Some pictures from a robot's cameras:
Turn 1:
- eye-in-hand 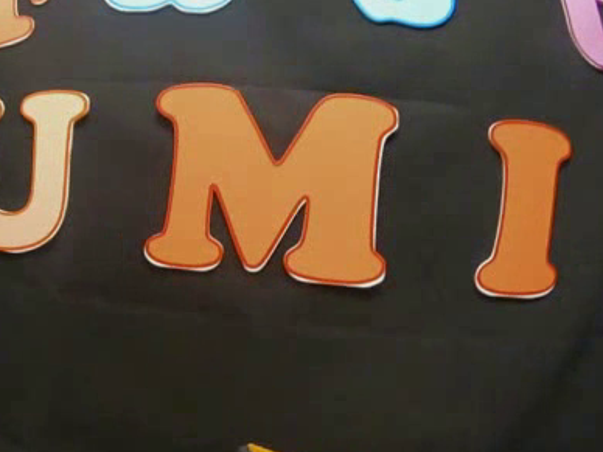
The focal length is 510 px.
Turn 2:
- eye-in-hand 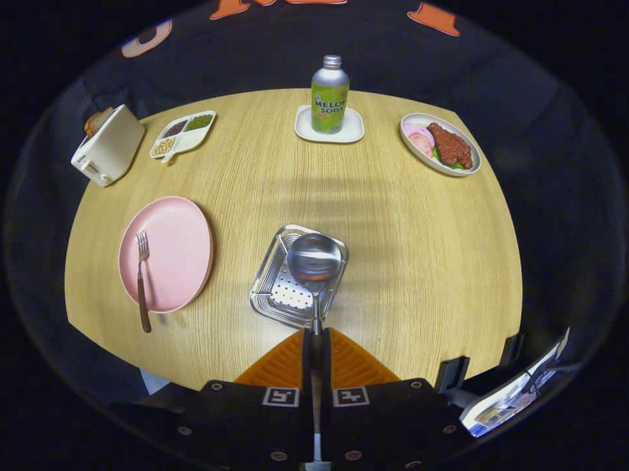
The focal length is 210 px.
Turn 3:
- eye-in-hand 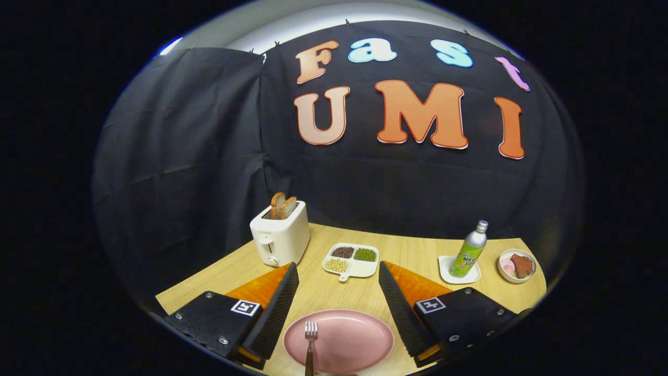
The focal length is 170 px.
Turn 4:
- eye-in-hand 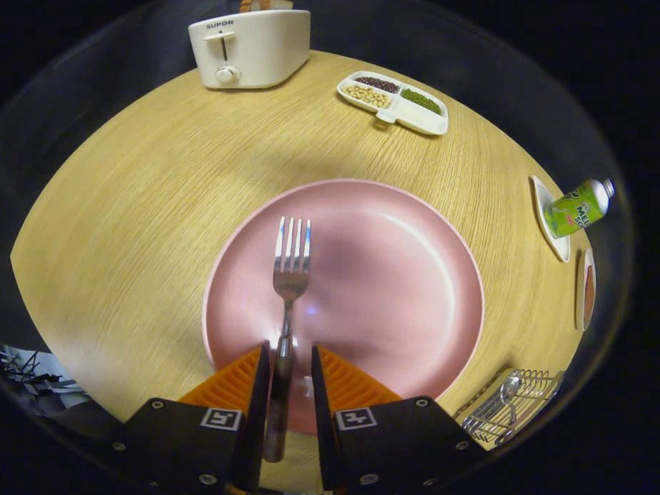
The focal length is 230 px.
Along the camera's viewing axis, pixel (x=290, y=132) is two hundred twenty-one millimetres out.
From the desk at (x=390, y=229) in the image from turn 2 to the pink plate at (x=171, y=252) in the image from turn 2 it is three hundred forty-eight millimetres.
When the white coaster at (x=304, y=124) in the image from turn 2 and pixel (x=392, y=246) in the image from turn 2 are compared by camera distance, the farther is the white coaster at (x=304, y=124) in the image from turn 2.
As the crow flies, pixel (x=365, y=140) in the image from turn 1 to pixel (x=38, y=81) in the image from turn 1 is five hundred thirty-nine millimetres.
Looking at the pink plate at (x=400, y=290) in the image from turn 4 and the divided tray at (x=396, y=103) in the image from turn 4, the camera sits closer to the pink plate.
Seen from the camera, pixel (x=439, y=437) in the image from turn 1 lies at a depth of seven hundred thirty-eight millimetres.
